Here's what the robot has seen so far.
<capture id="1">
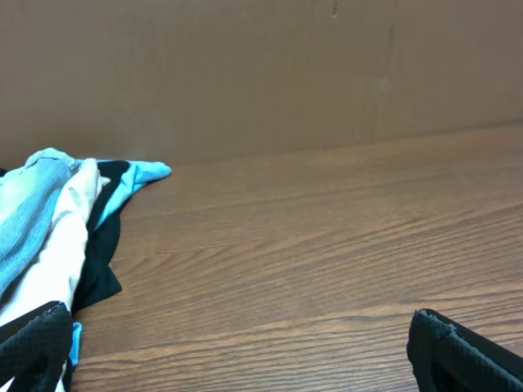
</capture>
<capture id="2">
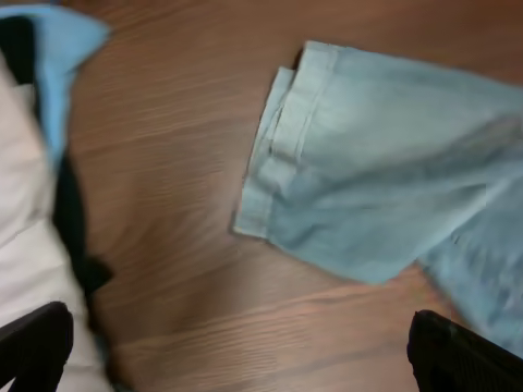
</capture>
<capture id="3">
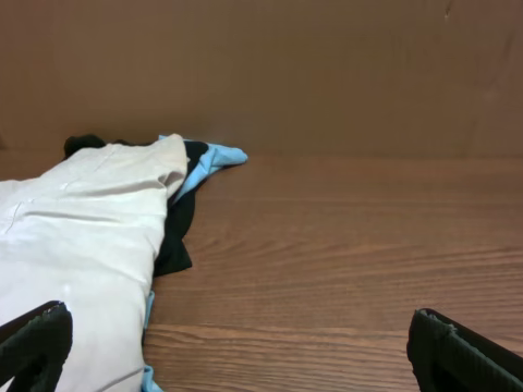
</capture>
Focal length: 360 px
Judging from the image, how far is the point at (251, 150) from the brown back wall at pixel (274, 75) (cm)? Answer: 13.6
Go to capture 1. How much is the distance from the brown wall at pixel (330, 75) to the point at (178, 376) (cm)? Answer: 50.2
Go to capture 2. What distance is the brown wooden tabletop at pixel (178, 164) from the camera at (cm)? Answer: 39.0
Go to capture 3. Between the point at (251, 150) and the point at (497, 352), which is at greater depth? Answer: point at (251, 150)
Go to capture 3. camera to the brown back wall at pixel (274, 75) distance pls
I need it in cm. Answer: 55.3
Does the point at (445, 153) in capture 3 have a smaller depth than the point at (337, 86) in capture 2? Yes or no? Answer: No.
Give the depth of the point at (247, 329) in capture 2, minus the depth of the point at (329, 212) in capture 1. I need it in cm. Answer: -7.7
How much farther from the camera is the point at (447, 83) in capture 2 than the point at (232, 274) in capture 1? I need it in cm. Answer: 6.0
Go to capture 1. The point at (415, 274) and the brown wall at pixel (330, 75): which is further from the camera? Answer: brown wall at pixel (330, 75)
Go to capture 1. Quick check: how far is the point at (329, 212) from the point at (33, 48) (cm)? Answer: 46.5
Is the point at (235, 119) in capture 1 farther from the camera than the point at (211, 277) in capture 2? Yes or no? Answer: Yes.
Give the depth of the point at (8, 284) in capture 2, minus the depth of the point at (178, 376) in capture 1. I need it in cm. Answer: 4.3
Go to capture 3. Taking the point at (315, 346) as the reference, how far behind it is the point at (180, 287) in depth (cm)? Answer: 5.2
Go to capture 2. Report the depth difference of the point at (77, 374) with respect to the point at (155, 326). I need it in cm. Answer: -6.1
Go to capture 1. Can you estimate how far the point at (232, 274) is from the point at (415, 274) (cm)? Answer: 18.4
